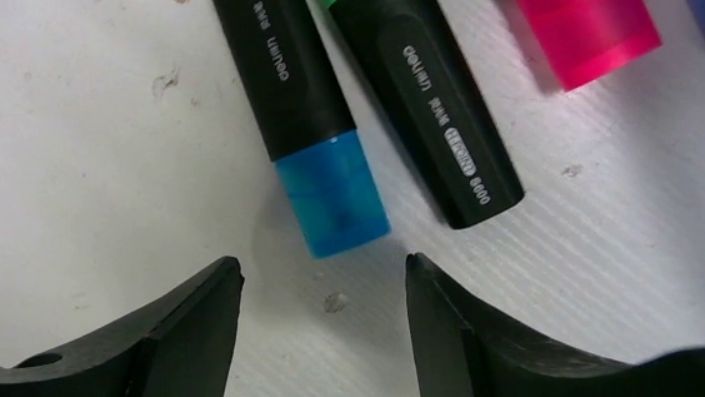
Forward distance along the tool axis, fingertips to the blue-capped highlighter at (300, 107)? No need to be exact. 3 centimeters.
